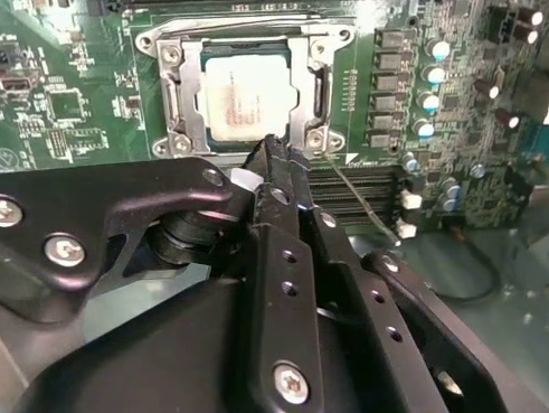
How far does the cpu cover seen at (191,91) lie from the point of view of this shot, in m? It's 0.211 meters away.
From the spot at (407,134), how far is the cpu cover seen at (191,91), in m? ~0.116 meters
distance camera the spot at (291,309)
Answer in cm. The spot at (291,309) sits about 7.8 centimeters away.
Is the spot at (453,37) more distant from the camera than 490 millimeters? No
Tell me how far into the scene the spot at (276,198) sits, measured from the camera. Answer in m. Around 0.120 meters.
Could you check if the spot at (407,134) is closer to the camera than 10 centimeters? No
